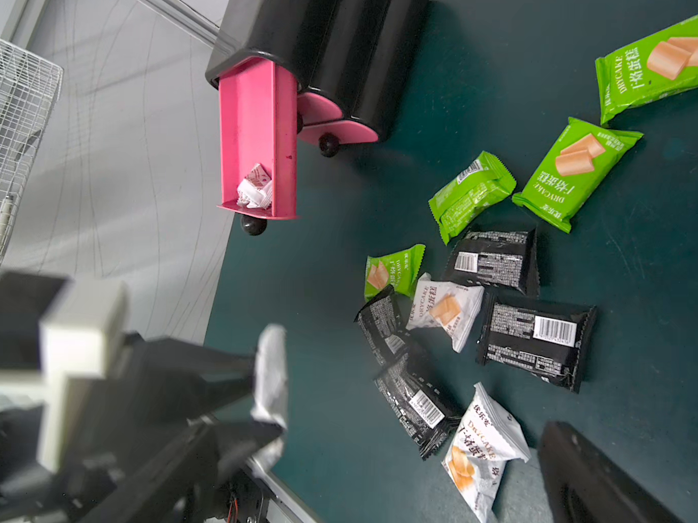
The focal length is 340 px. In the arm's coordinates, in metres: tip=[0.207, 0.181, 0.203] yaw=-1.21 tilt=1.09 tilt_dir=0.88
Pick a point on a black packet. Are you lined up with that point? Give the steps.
Black packet: pixel (407, 381)
Spot straight below the gripper: (583, 432)
Offset right in the picture ≈ -0.122 m
Offset up in the picture ≈ 0.033 m
Picture right, in the arm's axes = (cos(yaw), sin(yaw)) = (cos(-1.21), sin(-1.21)) = (0.353, -0.936)
Picture up, in the arm's axes = (-sin(yaw), cos(yaw)) = (0.936, 0.353)
Move = offset right · picture right + offset up · picture up = -0.122 · (0.353, -0.936) + 0.033 · (0.936, 0.353) = (-0.012, 0.126) m
Goal = tip + move = (0.207, 0.181) + (-0.012, 0.126) = (0.195, 0.307) m
Length of the move = √((-0.012)² + 0.126²) = 0.127 m
Lined up (within 0.02 m)? 0.127 ≥ 0.02, so no
